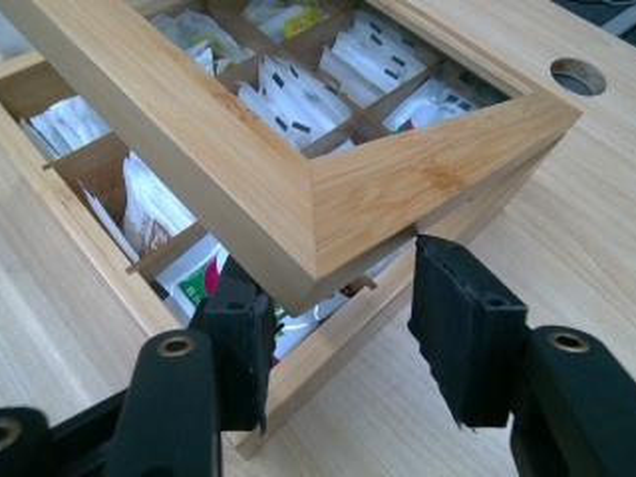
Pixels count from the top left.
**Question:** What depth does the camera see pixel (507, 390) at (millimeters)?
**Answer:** Roughly 76 mm

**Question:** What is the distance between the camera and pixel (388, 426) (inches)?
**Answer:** Roughly 8.8 in

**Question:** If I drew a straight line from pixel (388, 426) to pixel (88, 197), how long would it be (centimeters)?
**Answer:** Roughly 18.4 cm

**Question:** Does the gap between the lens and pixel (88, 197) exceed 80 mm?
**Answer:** Yes

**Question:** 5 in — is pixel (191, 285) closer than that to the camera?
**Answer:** No

